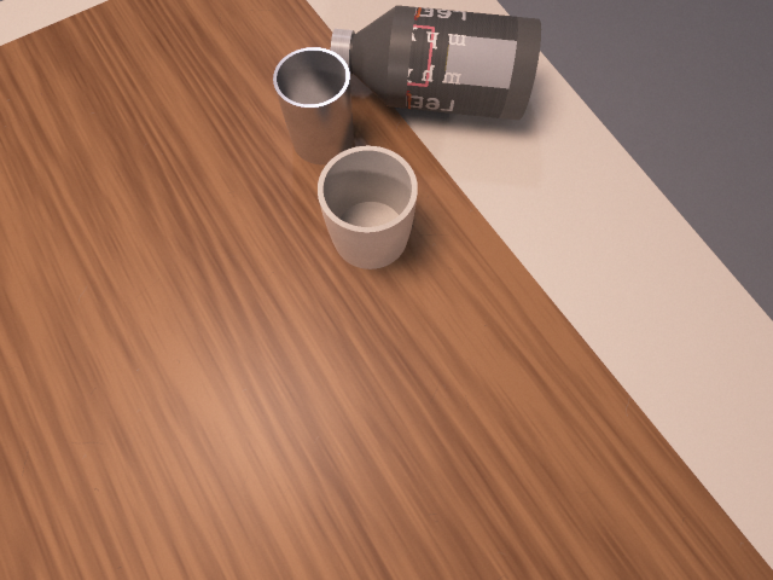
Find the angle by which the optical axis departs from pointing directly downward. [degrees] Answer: 20°
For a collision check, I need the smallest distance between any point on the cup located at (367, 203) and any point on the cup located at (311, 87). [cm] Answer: 3.4 cm
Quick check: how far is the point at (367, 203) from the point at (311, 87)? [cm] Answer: 9.1 cm
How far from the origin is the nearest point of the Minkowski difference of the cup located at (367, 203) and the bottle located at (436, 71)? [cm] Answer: 6.4 cm
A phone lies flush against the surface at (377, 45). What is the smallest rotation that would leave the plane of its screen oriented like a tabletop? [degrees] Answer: 46°
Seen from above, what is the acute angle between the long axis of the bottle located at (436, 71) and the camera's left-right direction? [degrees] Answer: 7°
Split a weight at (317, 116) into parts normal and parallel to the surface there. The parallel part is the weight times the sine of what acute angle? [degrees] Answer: 89°
